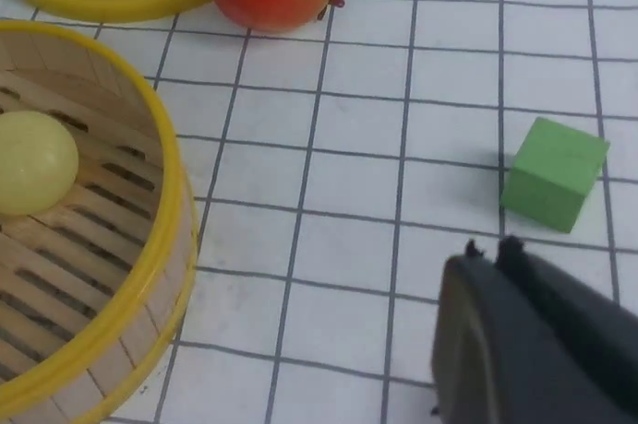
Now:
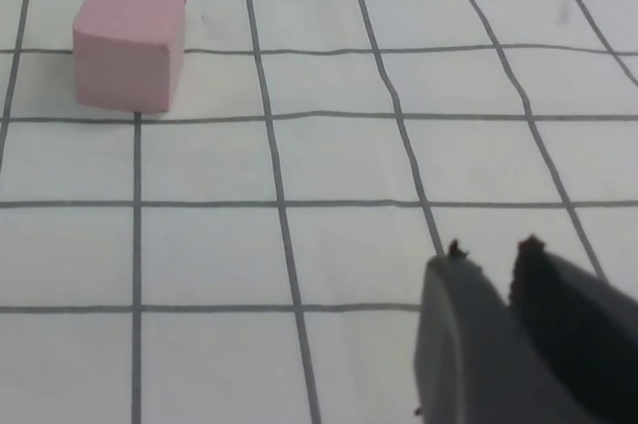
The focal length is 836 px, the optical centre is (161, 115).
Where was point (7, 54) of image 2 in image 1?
[377, 381]
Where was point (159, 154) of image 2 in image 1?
out of view
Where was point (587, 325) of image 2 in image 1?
on the gripper
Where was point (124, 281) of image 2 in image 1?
out of view
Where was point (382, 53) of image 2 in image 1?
out of view
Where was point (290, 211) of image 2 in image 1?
out of view
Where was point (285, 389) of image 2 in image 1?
out of view
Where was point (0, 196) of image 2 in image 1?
out of view
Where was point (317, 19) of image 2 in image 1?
out of view
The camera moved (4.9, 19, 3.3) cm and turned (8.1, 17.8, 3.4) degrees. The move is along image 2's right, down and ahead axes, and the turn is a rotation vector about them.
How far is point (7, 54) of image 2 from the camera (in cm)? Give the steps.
Same point in image 1: (377, 381)
Lens distortion: small
Corrected for the turn = (377, 381) rotated by (-8.1, -17.8, -3.4) degrees = (136, 501)
Shift in y = 501 - 54 = 447 px
Pixels from centre = 501 - 115 = 386 px
Depth = (focal length * move down - pixels from centre * move ahead) / shift = (836 * 19 - 386 * 3.3) / 447 = (15884 - 1273.8) / 447 = 14610.2 / 447 = 32.7 cm
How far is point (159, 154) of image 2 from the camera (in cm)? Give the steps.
Same point in image 1: out of view, so can't triangulate
Depth by eye: about 28.9 cm
